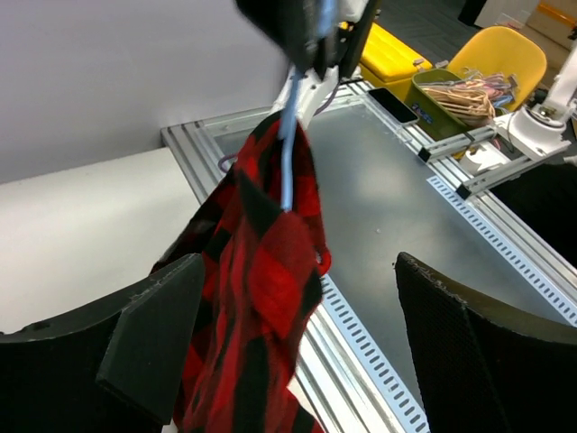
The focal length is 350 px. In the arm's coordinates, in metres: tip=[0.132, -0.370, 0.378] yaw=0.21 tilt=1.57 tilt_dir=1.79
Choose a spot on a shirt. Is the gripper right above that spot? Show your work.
Shirt: pixel (261, 271)
Spot straight below the gripper: (254, 423)
Error right in the picture ≈ -0.014 m
Error up in the picture ≈ -0.005 m, ignoring height (the point only appears above the landing spot because of the viewpoint)
Picture right, in the arm's axes = (cos(yaw), sin(yaw)) = (cos(0.21), sin(0.21)) = (0.978, 0.208)
Picture up, in the arm's axes = (-sin(yaw), cos(yaw)) = (-0.208, 0.978)
Move = error right × picture right + error up × picture up = -0.014 × (0.978, 0.208) + (-0.005) × (-0.208, 0.978) = (-0.013, -0.008) m
Goal = tip + move = (0.132, -0.370) + (-0.013, -0.008) = (0.119, -0.378) m
Length of the move = √((-0.013)² + (-0.008)²) = 0.015 m
Lined up (within 0.02 m)? 0.015 < 0.02, so yes
